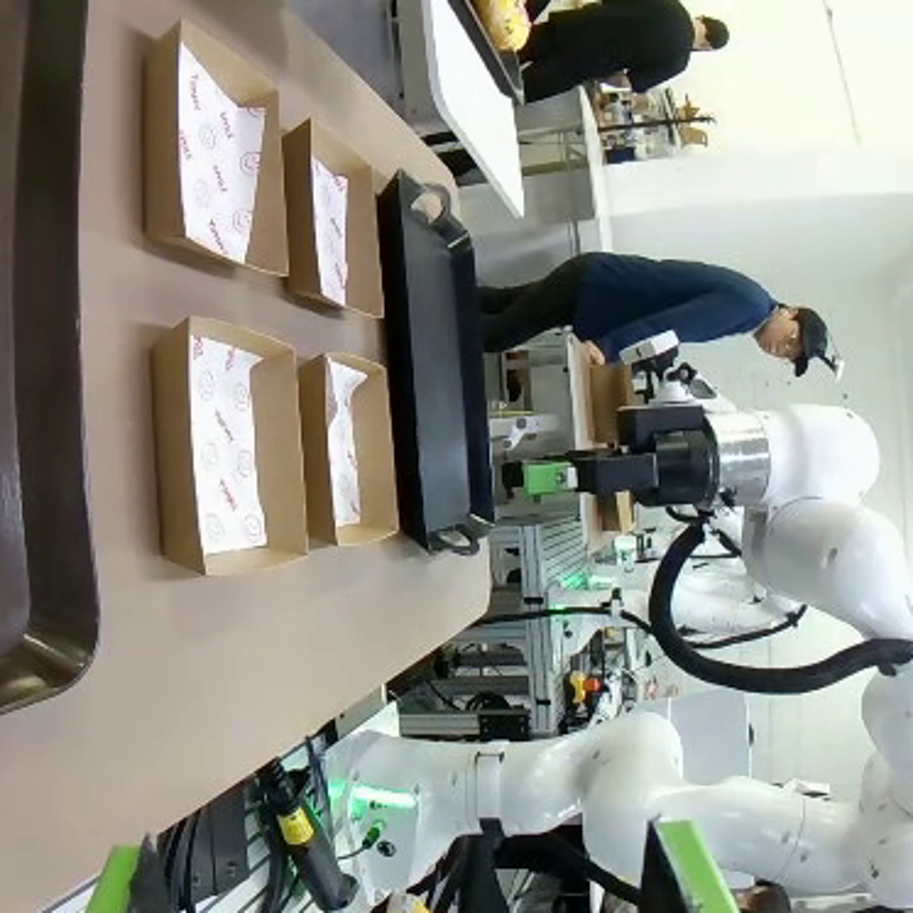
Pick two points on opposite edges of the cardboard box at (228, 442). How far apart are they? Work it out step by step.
True span ~ 15.7 cm
Edges: (221, 324), (236, 571)
Apparent span = sqrt((236 - 221)**2 + (571 - 324)**2) = 247 px
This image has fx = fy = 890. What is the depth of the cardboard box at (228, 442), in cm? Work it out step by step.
Distance = focal length * true span / apparent span = 890 * 15.7 / 247 = 56.6 cm
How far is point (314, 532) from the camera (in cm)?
65.0
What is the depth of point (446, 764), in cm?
104.3
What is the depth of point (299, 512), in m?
0.59
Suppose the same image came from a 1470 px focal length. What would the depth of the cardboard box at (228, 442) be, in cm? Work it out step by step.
Distance = focal length * true span / apparent span = 1470 * 15.7 / 247 = 93.4 cm
